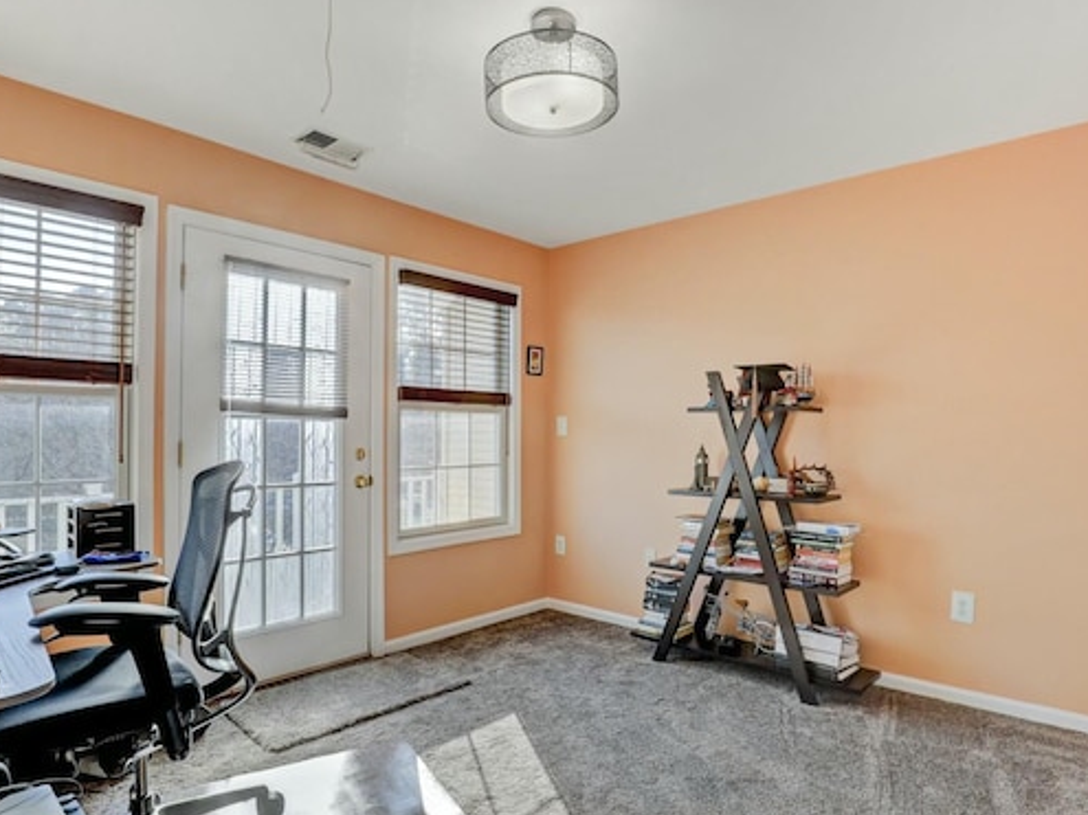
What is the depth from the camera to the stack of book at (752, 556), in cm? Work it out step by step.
Edge pixels: (731, 555), (790, 555)
Actual span across the view ≈ 27.0 cm
Apparent span = 790 − 731 = 59 px
Focal length ≈ 680 px
Distance = focal length × actual span ÷ apparent span = 680 × 27.0 ÷ 59 = 311.2 cm
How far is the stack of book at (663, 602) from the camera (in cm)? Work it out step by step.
Edge pixels: (655, 568), (655, 640)
Actual span across the view ≈ 36.6 cm
Apparent span = 640 − 568 = 72 px
Distance = focal length × actual span ÷ apparent span = 680 × 36.6 ÷ 72 = 345.7 cm
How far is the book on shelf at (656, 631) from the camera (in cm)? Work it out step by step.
Edge pixels: (631, 629), (692, 631)
Actual span across the view ≈ 30.9 cm
Apparent span = √((692 − 631)² + (631 − 629)²) = 61 px
Distance = focal length × actual span ÷ apparent span = 680 × 30.9 ÷ 61 = 344.5 cm
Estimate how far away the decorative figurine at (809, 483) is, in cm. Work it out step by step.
Edge pixels: (788, 481), (835, 481)
Actual span across the view ≈ 20.9 cm
Apparent span = 835 − 788 = 47 px
Distance = focal length × actual span ÷ apparent span = 680 × 20.9 ÷ 47 = 302.4 cm
